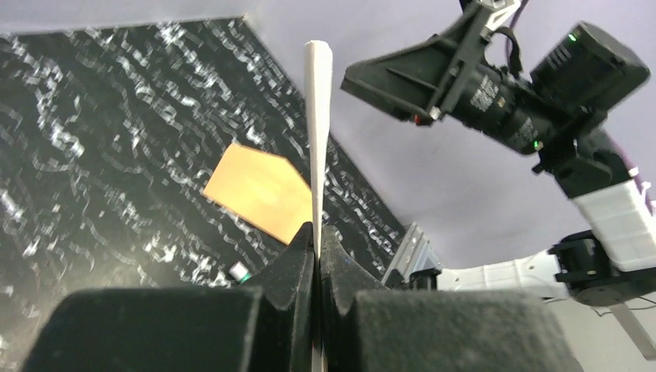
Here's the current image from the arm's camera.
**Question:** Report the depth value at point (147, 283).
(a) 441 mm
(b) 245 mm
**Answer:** a

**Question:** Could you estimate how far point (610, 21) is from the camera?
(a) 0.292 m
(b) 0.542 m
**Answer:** b

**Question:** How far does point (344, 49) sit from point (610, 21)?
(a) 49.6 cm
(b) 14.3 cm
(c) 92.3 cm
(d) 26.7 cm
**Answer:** a

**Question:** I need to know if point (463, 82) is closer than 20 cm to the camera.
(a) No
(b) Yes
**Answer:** a

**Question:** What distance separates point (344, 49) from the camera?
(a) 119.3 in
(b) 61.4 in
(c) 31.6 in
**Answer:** c

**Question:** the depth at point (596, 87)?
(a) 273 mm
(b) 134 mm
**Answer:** a

